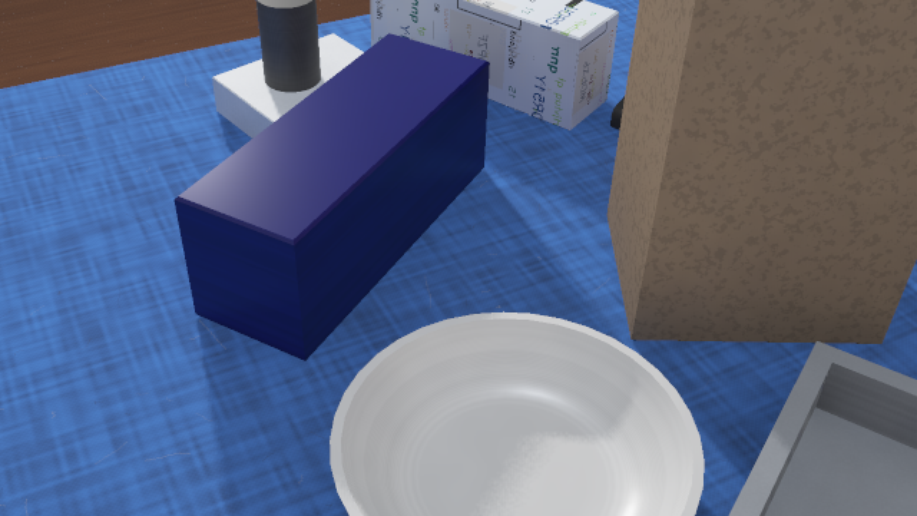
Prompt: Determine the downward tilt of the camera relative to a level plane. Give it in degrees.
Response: 40

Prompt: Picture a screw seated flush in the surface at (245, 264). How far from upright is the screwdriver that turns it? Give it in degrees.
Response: 90

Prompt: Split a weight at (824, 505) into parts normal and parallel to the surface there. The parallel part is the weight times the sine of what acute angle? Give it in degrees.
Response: 0

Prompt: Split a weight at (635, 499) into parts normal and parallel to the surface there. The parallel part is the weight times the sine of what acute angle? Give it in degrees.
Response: 32

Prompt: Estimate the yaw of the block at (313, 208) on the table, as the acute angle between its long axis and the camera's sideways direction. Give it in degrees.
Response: 62

